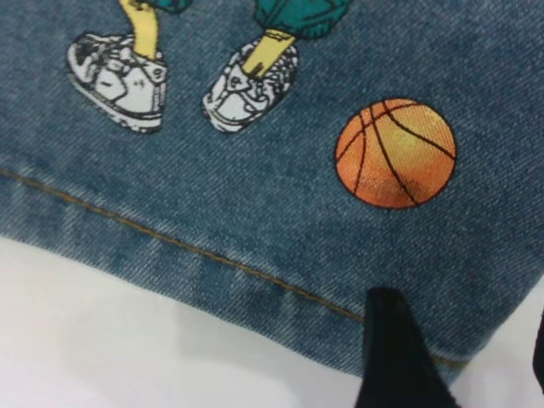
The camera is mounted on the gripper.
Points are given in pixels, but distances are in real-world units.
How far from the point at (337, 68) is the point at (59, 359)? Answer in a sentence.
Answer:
The estimated distance from the point at (337, 68) to the point at (59, 359) is 11.8cm.
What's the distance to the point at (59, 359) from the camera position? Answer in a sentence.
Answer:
The distance from the camera to the point at (59, 359) comes out to 16.0cm.
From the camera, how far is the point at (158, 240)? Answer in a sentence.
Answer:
The point at (158, 240) lies at roughly 14.0cm from the camera.
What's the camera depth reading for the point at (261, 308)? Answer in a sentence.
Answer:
The depth of the point at (261, 308) is 14.2cm.
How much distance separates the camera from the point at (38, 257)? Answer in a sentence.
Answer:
The image puts the point at (38, 257) at a depth of 14.9cm.
